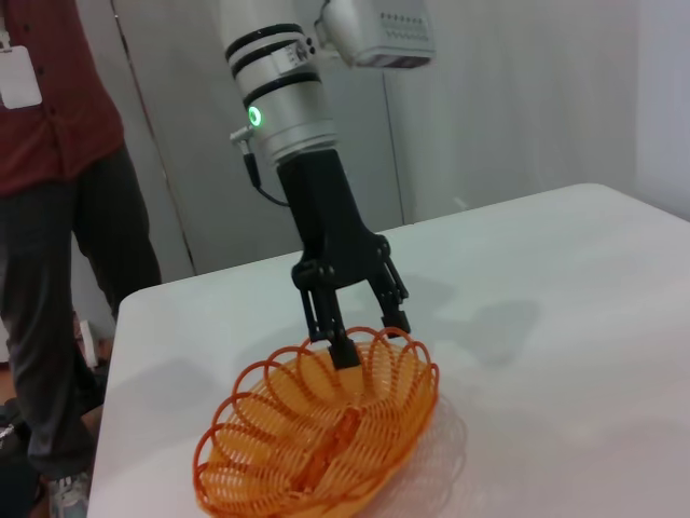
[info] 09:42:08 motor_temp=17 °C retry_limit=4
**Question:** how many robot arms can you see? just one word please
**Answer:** one

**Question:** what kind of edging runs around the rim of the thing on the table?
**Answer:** it has a row of open, looped scallops around the rim.

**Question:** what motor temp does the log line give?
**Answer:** 17 °c

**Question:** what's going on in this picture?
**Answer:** a robot arm's gripper is holding the edge of an orange woven basket on a white table, with someone standing off to the left.

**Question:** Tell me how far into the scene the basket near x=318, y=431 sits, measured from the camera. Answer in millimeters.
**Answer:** 471 millimeters

